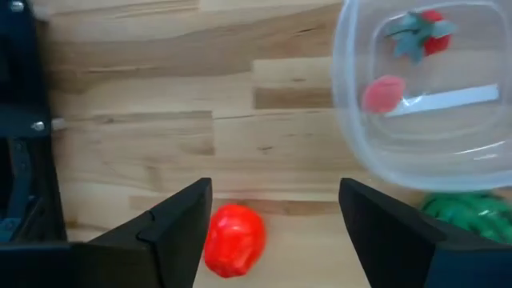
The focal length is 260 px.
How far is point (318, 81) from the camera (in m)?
0.229
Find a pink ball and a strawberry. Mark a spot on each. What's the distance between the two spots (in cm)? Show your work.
Pink ball: pixel (384, 94), depth ≈ 21.9 cm
Strawberry: pixel (420, 36), depth ≈ 20.3 cm
Offset in the image plane ≈ 4.8 cm
Depth offset = 21.9 - 20.3 = 1.6 cm
Total distance = √(offset in the image plane² + depth offset²) = √(4.8² + 1.6²) = 5.1 cm
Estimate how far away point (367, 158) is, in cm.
22.9
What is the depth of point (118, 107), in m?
0.277
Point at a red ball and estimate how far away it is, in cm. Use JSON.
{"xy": [234, 239], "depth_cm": 22.8}
